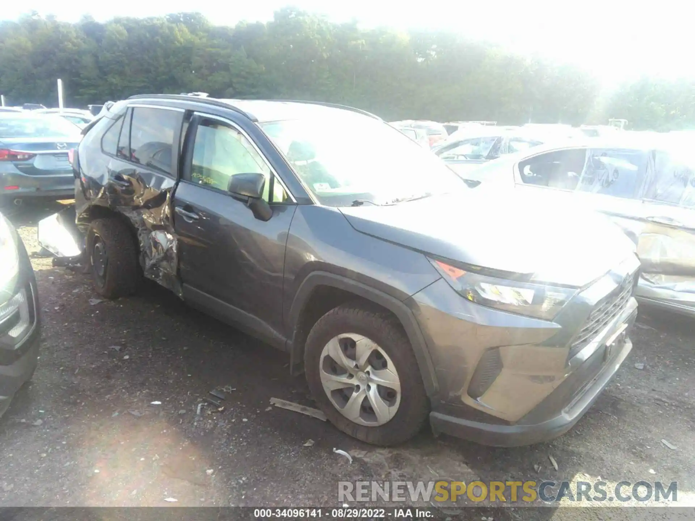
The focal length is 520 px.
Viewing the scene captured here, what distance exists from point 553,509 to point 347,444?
106cm

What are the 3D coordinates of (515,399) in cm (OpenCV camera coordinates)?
(75, 62, 233)

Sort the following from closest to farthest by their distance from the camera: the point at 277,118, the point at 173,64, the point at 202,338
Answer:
the point at 277,118
the point at 202,338
the point at 173,64

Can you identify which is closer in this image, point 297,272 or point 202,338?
point 297,272

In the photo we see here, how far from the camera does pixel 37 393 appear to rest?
10.7 ft

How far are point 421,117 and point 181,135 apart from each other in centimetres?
5712

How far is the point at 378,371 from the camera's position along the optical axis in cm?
264

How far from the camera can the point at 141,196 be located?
13.1 ft

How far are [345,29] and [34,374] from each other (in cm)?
7484

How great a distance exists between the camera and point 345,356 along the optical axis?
276 cm

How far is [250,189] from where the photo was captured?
2.88 meters

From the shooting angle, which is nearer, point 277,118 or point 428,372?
point 428,372

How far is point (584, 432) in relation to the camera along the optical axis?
10.0 feet

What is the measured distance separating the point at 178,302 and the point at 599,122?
2124 inches

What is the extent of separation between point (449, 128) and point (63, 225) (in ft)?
56.4

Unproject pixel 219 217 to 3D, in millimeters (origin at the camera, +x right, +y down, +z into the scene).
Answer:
(-811, -274, 3309)

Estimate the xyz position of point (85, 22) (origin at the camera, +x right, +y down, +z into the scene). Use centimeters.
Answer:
(-3883, -3529, 7725)

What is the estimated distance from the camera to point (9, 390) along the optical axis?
8.64 ft

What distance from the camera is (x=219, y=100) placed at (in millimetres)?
3652

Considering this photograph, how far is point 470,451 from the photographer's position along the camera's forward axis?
2.87 m

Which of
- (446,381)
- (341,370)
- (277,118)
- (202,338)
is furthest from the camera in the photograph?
(202,338)

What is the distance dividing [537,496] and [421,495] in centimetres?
57

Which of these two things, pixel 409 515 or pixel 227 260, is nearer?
pixel 409 515
